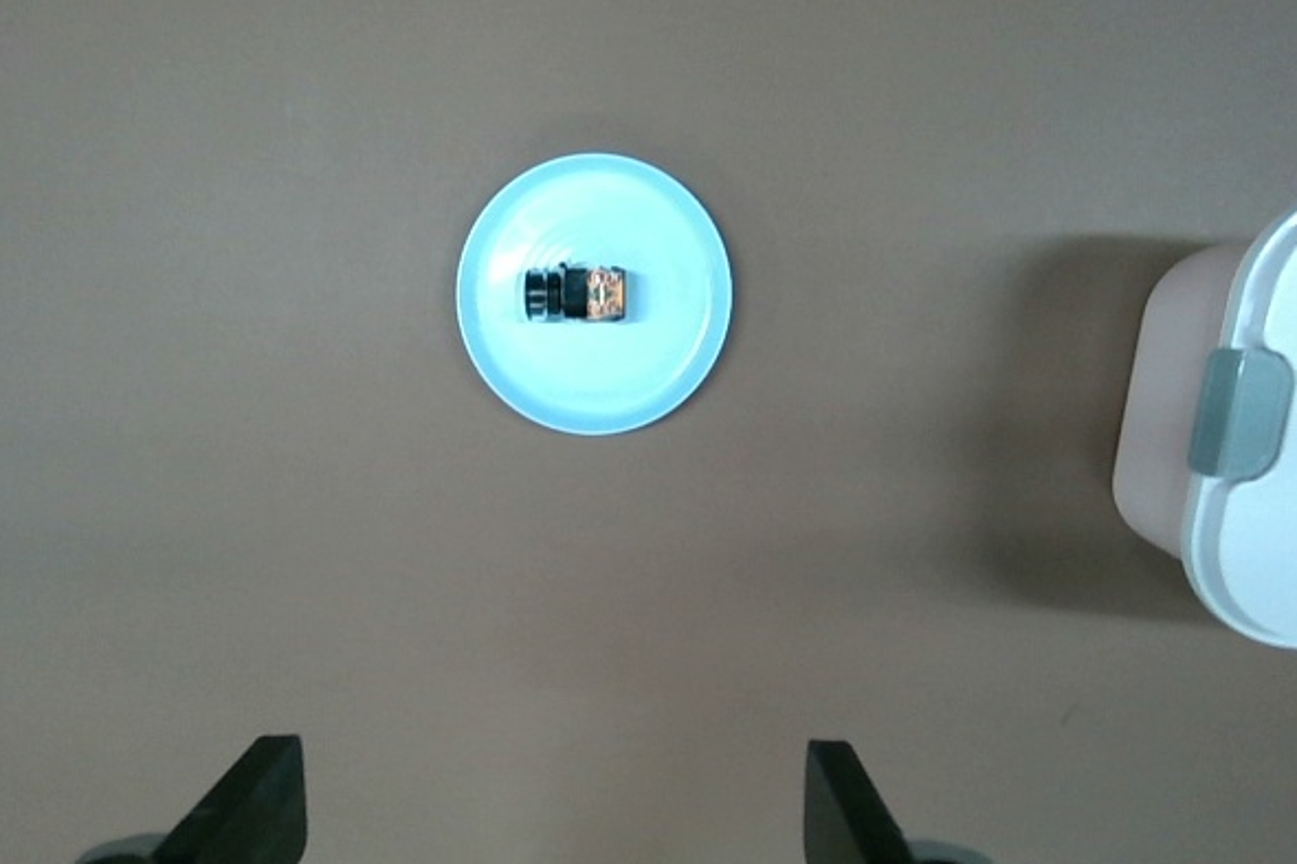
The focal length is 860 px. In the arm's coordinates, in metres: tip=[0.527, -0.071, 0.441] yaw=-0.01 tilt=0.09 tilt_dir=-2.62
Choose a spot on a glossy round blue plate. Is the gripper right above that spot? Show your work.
Glossy round blue plate: at (581, 377)
Where the gripper would land: (642, 469)
Offset right in the picture ≈ -0.042 m
Offset up in the picture ≈ 0.066 m
Picture right, in the arm's axes = (cos(yaw), sin(yaw)) = (cos(-0.01), sin(-0.01)) = (1.000, -0.010)
Picture up, in the arm's axes = (-sin(yaw), cos(yaw)) = (0.010, 1.000)
Move = offset right × picture right + offset up × picture up = -0.042 × (1.000, -0.010) + 0.066 × (0.010, 1.000) = (-0.041, 0.066) m
New position = tip + move = (0.527, -0.071) + (-0.041, 0.066) = (0.486, -0.005) m
Distance to move = √((-0.041)² + 0.066²) = 0.078 m
Lined up (within 0.02 m)? 0.078 ≥ 0.02, so no
